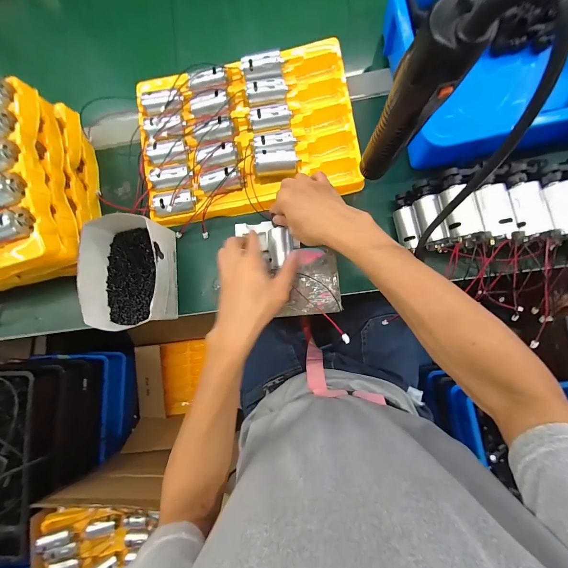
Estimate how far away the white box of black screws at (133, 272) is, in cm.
40.3
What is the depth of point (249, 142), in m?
0.41
